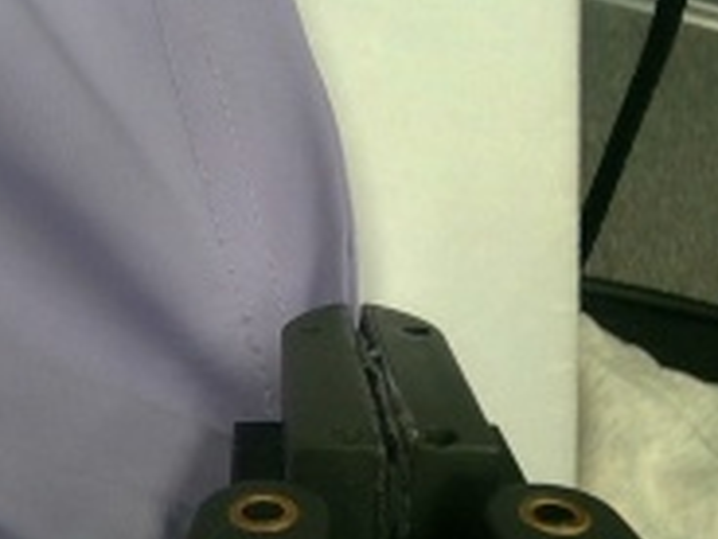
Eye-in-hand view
The hem located at x=286, y=193 is at a depth of 4.9 inches.
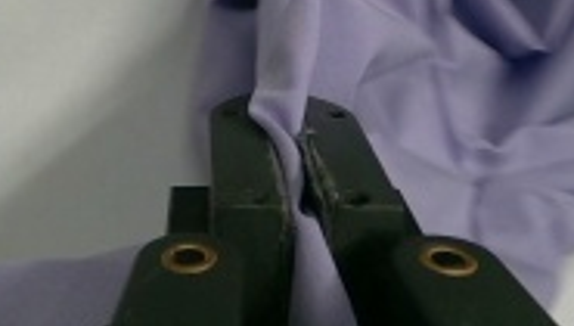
The fabric located at x=290, y=156 is at a depth of 3.9 inches.
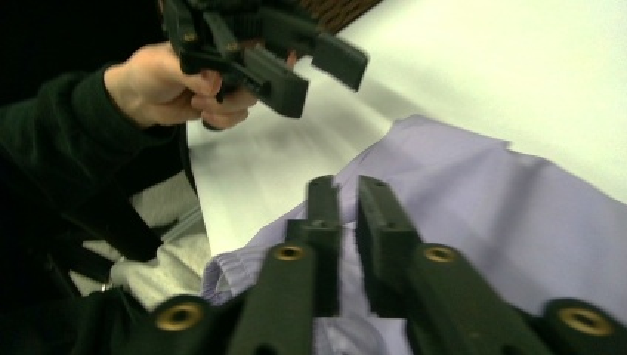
The cloth located at x=518, y=215 is at a depth of 6.8 inches.
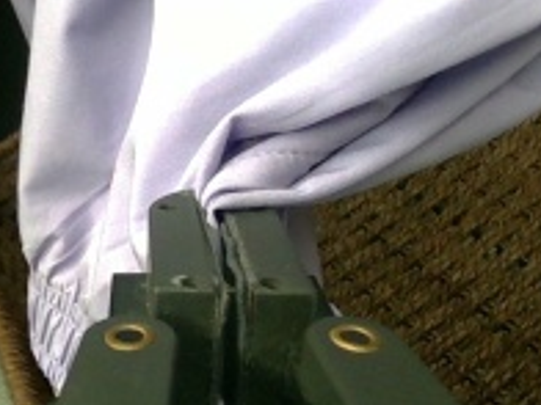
The garment located at x=332, y=17 is at a depth of 4.0 inches.
